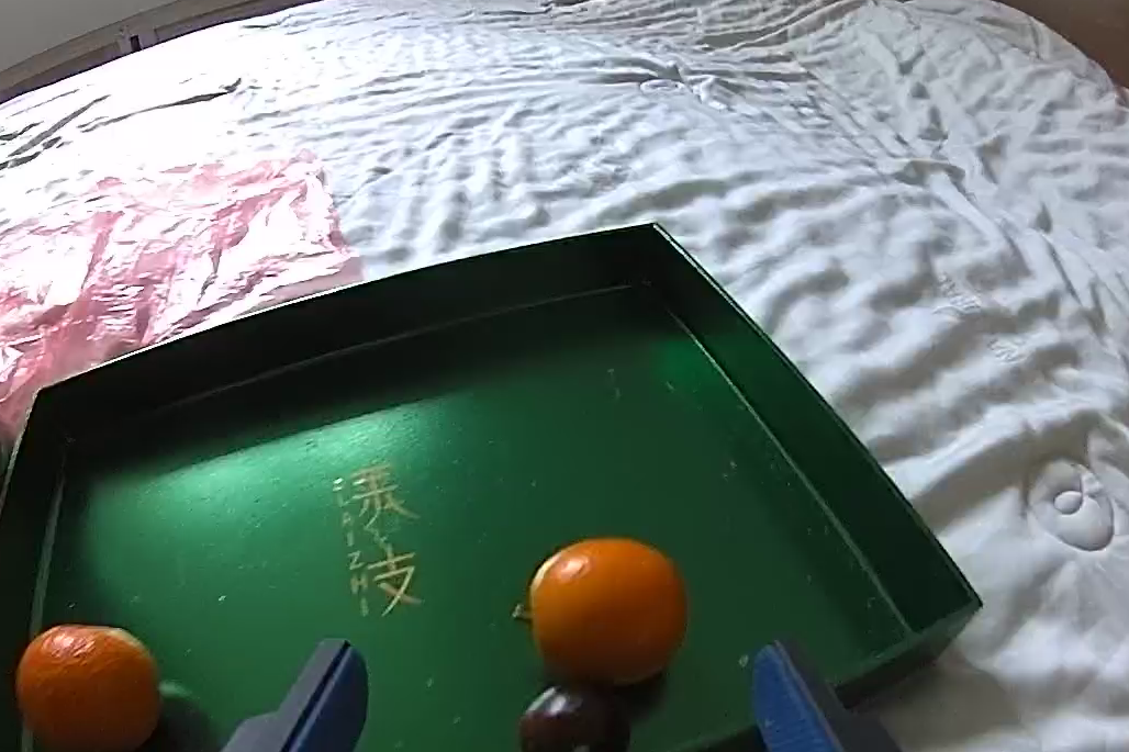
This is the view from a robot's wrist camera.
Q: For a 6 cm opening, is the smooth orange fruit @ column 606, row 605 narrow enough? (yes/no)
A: Yes.
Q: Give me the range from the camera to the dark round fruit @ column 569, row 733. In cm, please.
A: Its depth is about 15.8 cm.
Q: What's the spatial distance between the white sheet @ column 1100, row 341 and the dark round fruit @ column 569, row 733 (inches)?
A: Just about 13.1 in.
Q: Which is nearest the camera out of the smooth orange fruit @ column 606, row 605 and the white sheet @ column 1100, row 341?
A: The smooth orange fruit, by the look of it.
